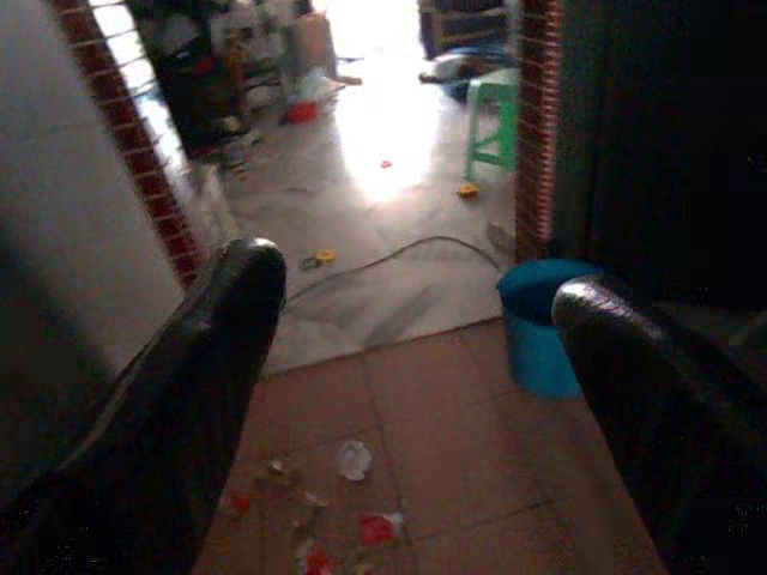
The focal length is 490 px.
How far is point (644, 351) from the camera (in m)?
0.075
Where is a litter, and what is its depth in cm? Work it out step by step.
Location: (355, 458)
Edges: (345, 477), (362, 443)
Apparent size = √((362 - 345)² + (477 - 443)²) = 38 px
Physical size ≈ 8.2 cm
Depth = focal length · physical size / apparent size = 490 · 8.2 / 38 = 105.7 cm
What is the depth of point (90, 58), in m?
0.901
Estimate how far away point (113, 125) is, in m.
0.966
